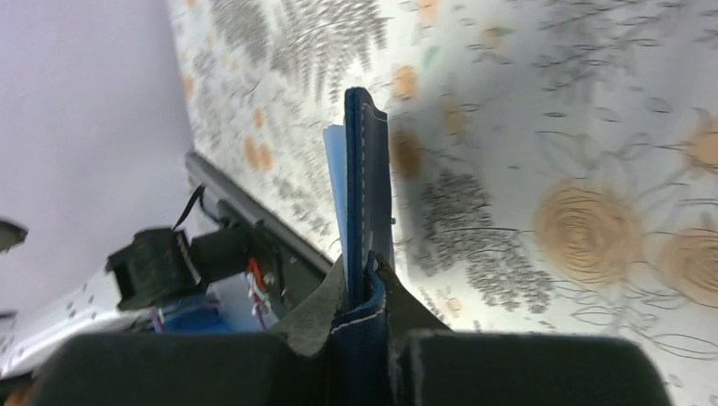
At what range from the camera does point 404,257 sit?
0.838 feet

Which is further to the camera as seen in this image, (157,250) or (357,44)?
(157,250)

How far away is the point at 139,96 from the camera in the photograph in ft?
2.203

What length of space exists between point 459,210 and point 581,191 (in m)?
0.065

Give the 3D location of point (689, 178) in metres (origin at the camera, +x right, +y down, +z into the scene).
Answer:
(0.103, -0.008, 0.122)

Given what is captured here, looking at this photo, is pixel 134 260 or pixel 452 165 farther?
pixel 134 260

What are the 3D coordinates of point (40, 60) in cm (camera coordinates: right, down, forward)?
(-45.9, -20.5, 58.3)

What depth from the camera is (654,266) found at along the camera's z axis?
13.6cm

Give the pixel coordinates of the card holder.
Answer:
[361, 163]

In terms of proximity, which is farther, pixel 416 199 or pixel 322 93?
pixel 322 93

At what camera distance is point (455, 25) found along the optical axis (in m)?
0.181

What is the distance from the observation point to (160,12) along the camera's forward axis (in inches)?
25.54

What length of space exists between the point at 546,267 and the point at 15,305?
2.738 feet

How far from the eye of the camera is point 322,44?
0.898ft

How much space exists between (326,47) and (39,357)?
487 mm

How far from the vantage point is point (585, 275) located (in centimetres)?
15.8

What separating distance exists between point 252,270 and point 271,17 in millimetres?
304

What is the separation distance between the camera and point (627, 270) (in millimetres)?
144
